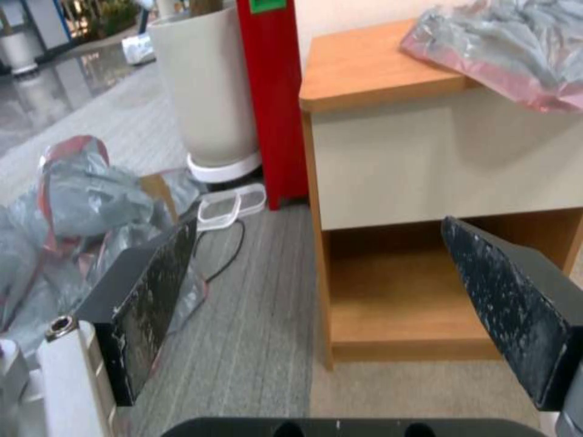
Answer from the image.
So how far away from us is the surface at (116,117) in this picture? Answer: 226.7 centimetres, roughly.
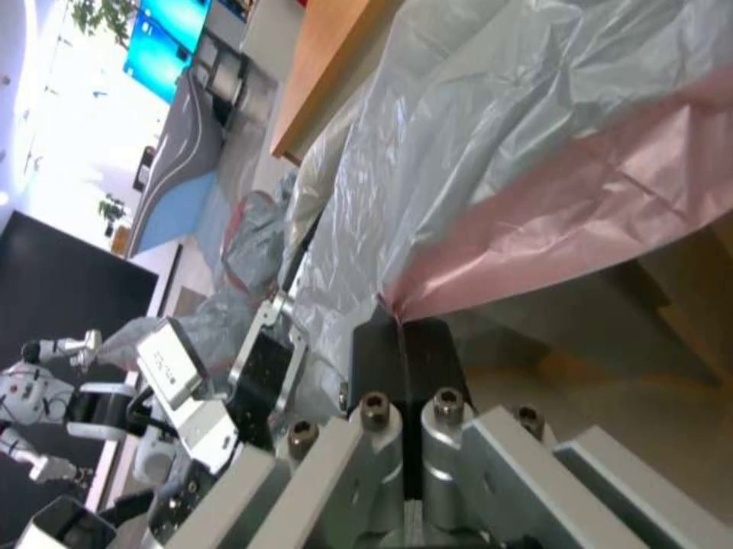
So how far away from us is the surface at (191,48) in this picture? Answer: 570.7 centimetres, roughly.
